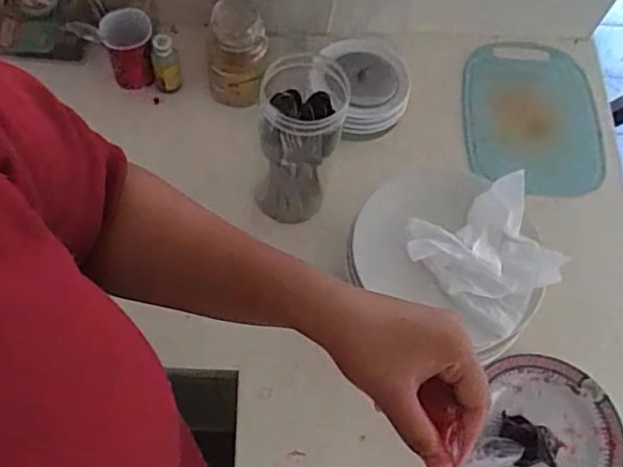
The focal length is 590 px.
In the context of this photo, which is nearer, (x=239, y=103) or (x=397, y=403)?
(x=397, y=403)

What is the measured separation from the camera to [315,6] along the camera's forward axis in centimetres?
81.8

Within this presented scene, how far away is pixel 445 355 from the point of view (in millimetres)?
354

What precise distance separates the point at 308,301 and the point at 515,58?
2.196 ft

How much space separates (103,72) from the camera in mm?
800

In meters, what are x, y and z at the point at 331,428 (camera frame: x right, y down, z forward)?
(0.021, 0.218, 0.648)

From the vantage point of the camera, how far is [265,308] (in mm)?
396

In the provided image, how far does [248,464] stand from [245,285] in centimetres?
34.5

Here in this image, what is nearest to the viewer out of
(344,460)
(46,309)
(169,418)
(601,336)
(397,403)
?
(46,309)

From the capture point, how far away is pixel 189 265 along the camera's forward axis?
1.295ft

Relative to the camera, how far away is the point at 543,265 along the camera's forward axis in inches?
25.38

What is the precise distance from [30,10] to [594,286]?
0.796m

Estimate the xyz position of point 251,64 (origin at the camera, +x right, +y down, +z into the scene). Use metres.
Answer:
(-0.077, -0.207, 0.754)

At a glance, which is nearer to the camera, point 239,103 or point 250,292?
point 250,292

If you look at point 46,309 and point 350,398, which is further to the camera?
point 350,398

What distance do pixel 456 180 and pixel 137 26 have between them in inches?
17.71

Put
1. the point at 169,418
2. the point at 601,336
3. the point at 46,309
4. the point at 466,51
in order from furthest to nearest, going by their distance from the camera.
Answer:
1. the point at 466,51
2. the point at 601,336
3. the point at 169,418
4. the point at 46,309

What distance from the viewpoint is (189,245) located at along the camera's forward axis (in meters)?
0.399

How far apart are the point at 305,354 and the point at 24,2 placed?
1.873 feet

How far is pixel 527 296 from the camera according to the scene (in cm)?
63.5

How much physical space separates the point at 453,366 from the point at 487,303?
287 millimetres

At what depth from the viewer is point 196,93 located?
2.738 feet

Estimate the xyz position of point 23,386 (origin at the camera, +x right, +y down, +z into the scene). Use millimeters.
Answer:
(-120, 64, 230)
